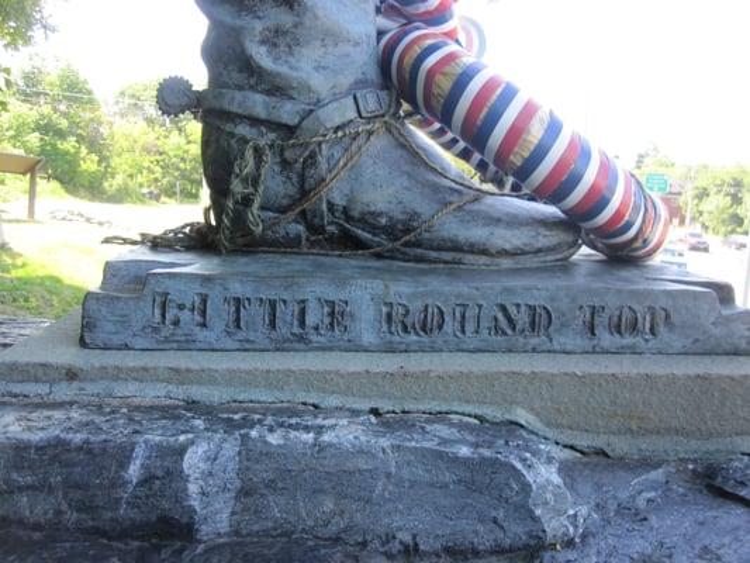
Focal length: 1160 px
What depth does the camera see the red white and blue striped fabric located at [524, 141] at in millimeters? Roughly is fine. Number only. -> 979
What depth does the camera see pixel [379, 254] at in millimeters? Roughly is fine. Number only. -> 1033
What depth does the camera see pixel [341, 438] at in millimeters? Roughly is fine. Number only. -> 856
